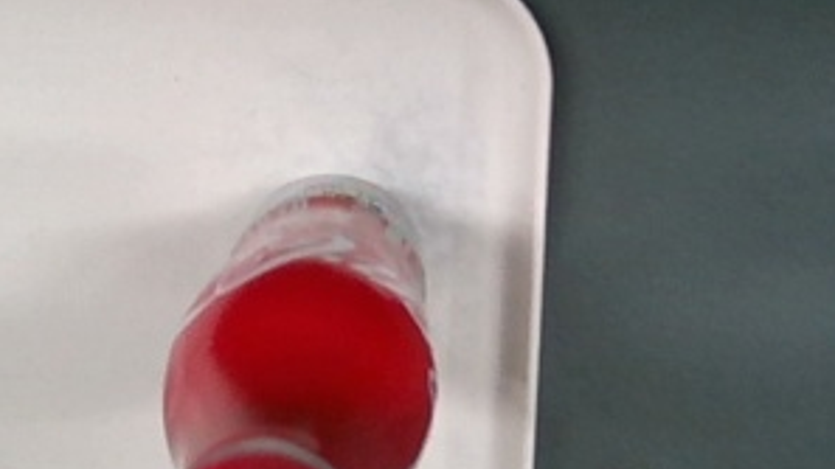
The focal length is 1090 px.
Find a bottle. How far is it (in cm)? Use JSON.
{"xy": [305, 383], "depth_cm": 17.2}
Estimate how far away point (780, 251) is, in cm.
31.2
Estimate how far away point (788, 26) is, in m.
0.306
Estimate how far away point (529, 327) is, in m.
0.313
